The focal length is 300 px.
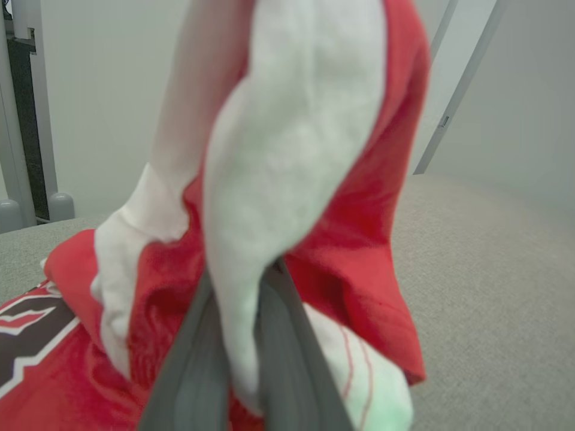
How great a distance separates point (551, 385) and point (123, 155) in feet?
2.029

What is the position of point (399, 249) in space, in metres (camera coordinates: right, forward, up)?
(0.124, 0.347, -0.039)

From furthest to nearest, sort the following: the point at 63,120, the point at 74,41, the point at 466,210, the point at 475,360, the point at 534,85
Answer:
1. the point at 534,85
2. the point at 466,210
3. the point at 63,120
4. the point at 74,41
5. the point at 475,360

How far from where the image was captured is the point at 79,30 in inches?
14.60

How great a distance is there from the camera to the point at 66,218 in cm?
48.5

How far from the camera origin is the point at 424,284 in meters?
0.300

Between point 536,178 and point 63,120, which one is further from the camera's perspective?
point 536,178

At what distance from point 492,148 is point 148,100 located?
3.075 ft

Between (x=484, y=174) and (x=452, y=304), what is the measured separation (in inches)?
32.20

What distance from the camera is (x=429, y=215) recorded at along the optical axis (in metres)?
0.456

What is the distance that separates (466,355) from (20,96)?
0.602m

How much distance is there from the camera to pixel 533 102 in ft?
2.666

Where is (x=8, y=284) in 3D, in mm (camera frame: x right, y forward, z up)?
(-210, 192, -52)

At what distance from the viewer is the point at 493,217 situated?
0.510 m

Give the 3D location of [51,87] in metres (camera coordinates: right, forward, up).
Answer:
(-0.346, 0.381, 0.189)

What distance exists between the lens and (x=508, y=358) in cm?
24.4

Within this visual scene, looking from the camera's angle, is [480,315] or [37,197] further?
[37,197]

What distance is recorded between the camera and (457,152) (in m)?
1.009

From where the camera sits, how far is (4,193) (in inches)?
15.97

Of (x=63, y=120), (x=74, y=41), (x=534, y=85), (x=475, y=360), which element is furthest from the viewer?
(x=534, y=85)

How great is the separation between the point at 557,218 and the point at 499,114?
0.425 meters

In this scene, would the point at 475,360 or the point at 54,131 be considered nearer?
the point at 475,360
